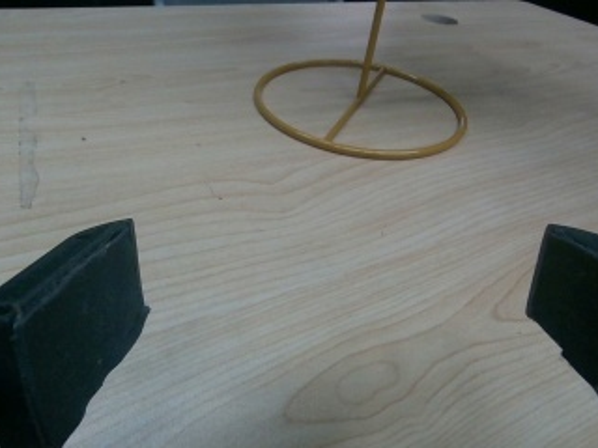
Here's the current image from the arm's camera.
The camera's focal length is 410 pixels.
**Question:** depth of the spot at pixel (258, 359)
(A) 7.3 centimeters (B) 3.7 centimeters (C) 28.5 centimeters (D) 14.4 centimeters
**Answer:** (D) 14.4 centimeters

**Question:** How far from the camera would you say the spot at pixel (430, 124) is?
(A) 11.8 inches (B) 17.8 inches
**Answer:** (A) 11.8 inches

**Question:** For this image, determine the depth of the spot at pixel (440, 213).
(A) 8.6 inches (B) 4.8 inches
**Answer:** (A) 8.6 inches

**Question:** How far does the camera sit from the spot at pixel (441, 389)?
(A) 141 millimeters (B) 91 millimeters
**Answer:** (A) 141 millimeters

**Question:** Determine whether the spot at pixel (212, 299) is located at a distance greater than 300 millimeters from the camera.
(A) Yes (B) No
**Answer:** (B) No

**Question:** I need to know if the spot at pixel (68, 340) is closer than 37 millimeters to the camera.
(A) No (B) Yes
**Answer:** (A) No

